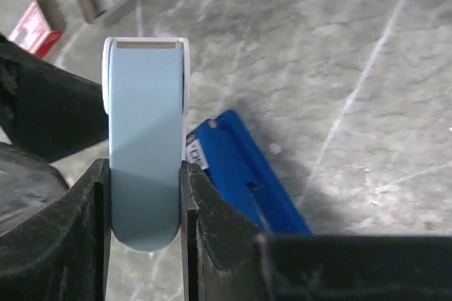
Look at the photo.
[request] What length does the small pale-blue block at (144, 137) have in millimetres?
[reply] ~67 mm.
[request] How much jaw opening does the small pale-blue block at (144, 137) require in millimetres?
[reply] ~23 mm.
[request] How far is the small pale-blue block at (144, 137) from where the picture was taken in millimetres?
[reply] ~134 mm.
